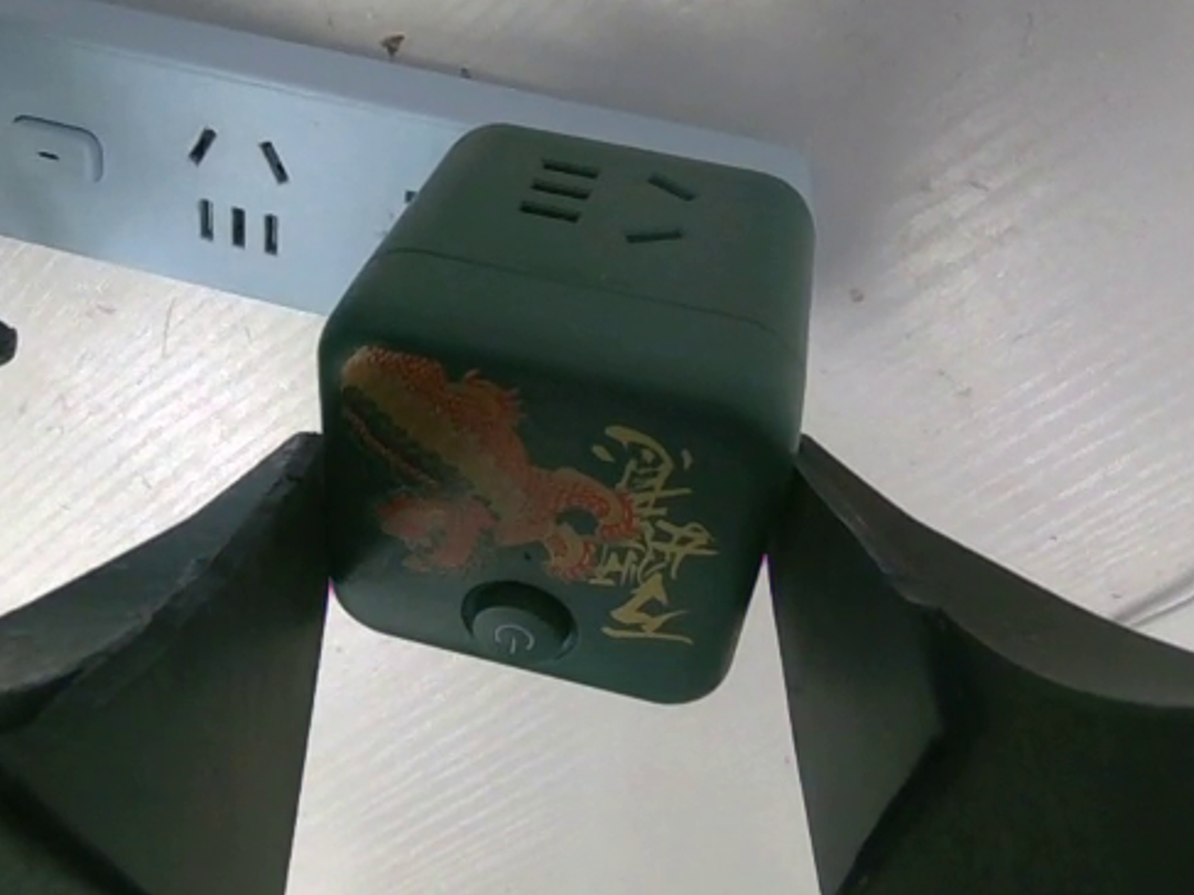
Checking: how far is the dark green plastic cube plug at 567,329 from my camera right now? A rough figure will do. 11 centimetres
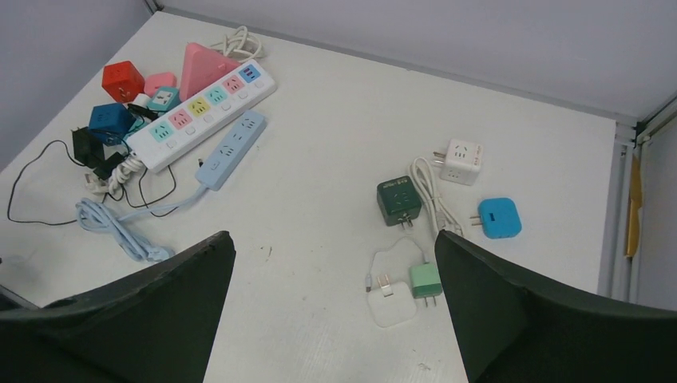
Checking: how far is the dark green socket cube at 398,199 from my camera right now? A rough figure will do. 53 centimetres
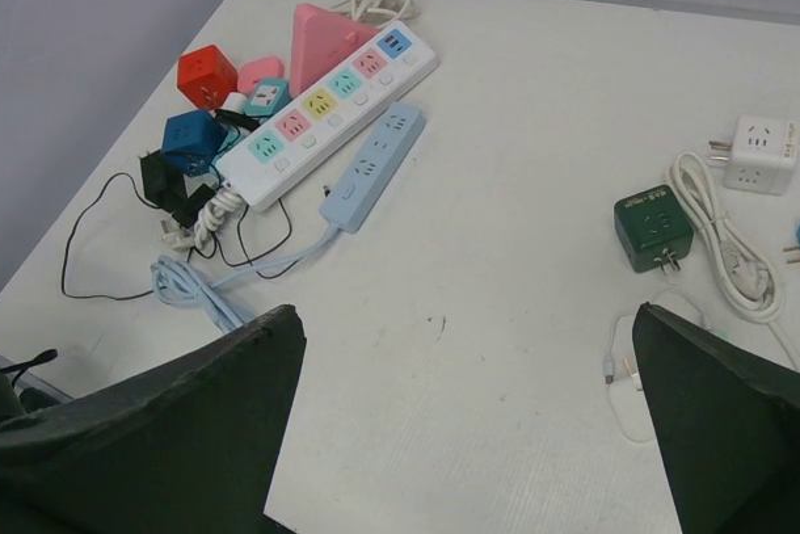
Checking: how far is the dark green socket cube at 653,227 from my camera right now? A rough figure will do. 51 centimetres
